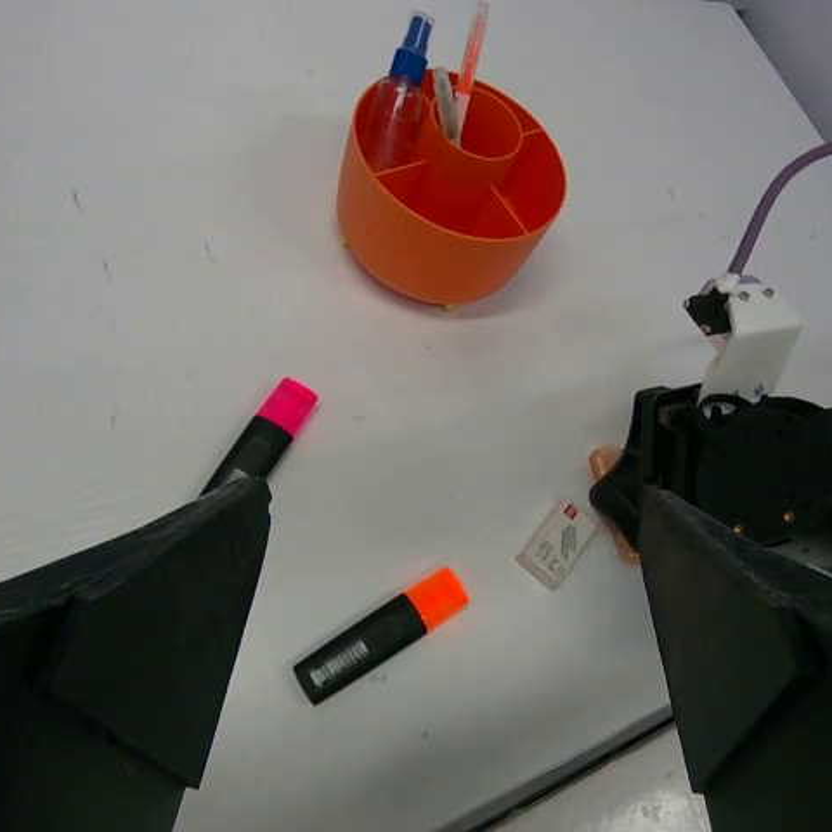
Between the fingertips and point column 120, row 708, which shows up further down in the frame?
Point column 120, row 708 is further down in the frame.
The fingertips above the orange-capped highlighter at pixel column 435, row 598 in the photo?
Yes.
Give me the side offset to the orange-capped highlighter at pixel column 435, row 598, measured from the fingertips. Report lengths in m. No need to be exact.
Just about 0.02 m left.
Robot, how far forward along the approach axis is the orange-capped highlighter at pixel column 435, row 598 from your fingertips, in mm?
Roughly 90 mm.
